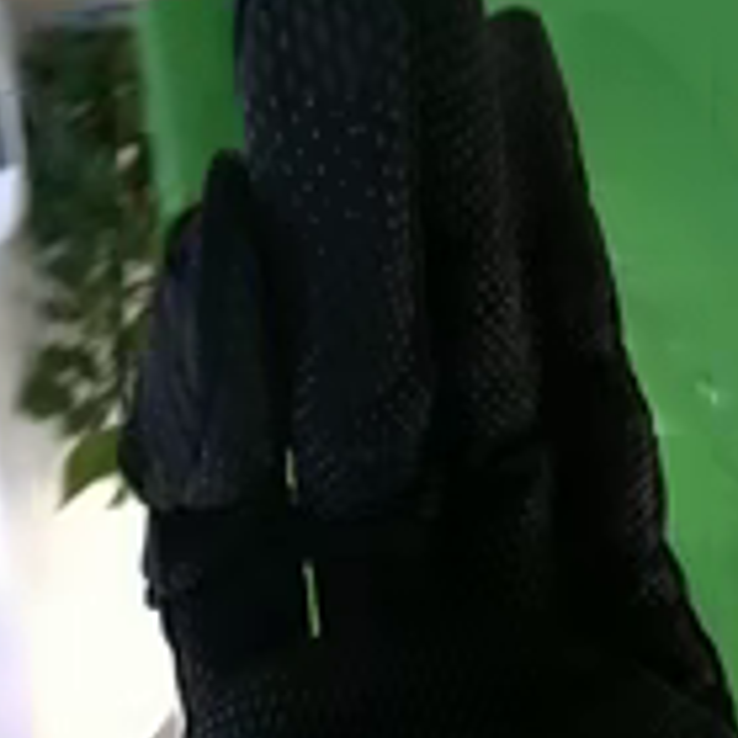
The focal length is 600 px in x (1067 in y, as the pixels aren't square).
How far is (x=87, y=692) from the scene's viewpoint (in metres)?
2.829

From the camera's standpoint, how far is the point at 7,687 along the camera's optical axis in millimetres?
2640

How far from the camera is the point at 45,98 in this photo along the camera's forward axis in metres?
2.594

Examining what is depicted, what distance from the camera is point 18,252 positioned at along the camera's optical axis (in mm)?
2634

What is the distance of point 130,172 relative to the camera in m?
2.694

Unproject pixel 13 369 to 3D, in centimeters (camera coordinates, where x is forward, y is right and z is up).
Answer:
(261.2, -139.1, 0.3)

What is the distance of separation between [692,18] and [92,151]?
267.7 cm

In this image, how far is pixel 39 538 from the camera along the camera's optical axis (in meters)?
2.676

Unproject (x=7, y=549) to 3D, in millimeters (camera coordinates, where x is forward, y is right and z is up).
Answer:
(2581, -1388, -394)

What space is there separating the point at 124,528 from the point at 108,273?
2.277ft

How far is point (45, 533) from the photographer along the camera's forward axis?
8.848 ft

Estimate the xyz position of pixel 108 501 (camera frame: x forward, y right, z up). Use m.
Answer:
(2.918, -1.154, -0.335)

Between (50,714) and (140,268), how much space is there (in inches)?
43.09

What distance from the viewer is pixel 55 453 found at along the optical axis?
273.5 centimetres

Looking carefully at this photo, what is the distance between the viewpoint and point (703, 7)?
338 millimetres
